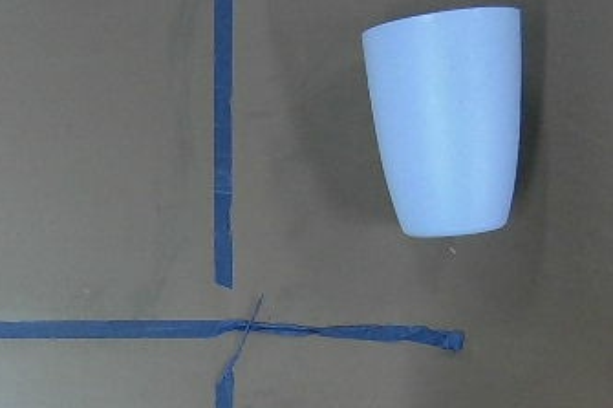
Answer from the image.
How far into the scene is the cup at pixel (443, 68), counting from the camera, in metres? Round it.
Looks like 0.41 metres.
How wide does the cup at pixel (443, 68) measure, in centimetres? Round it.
The cup at pixel (443, 68): about 7 centimetres.
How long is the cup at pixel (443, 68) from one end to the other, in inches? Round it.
Roughly 4 inches at its longest.
